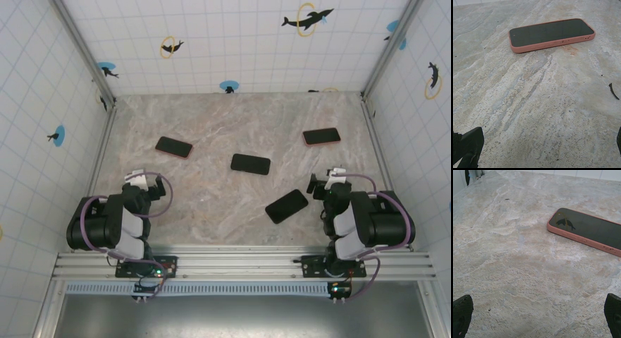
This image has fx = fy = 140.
**Is the closest approach of the TCP's axis to the similar pink case seen at 551,34 within 2.2 centimetres? (yes/no)**
No.

**Project the fingertip-to-similar pink case seen at 551,34 vector onto the approach axis: how long is it? Roughly is fine. Reply in plain English.**
Only counting the approach direction, the similar pink case seen at 551,34 is forward of the fingertip plane by 18 centimetres.

